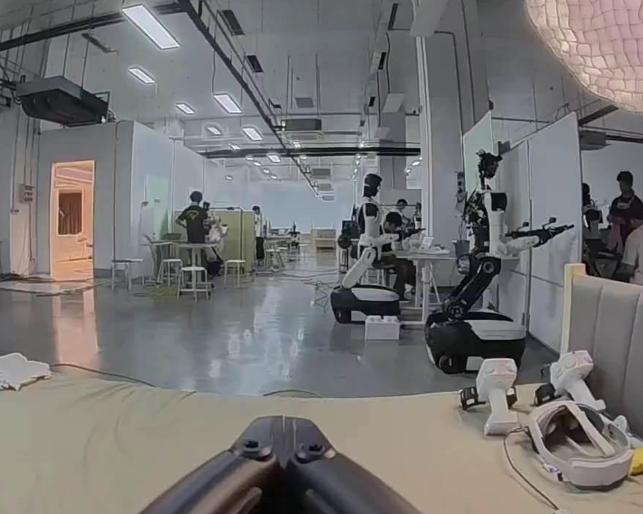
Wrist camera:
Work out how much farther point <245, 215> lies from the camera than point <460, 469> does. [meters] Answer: about 6.62 meters
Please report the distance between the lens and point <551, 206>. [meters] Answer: about 2.95 meters
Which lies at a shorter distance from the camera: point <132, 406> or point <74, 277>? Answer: point <132, 406>
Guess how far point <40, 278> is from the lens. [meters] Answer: about 6.71 meters
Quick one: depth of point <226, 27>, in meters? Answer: about 7.14 meters
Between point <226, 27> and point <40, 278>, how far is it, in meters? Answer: about 6.04 meters
